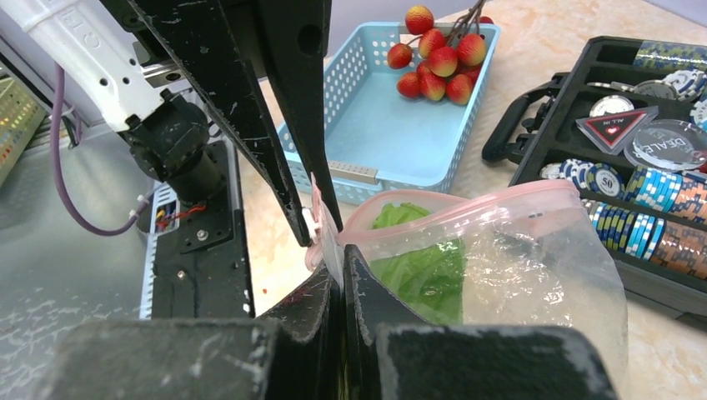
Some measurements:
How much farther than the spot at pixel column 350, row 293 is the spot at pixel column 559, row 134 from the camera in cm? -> 29.3 cm.
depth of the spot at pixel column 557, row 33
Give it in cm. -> 57.7 cm.
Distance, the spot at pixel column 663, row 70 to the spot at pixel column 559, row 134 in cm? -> 15.2 cm.
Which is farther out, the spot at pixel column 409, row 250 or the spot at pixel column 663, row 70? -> The spot at pixel column 663, row 70.
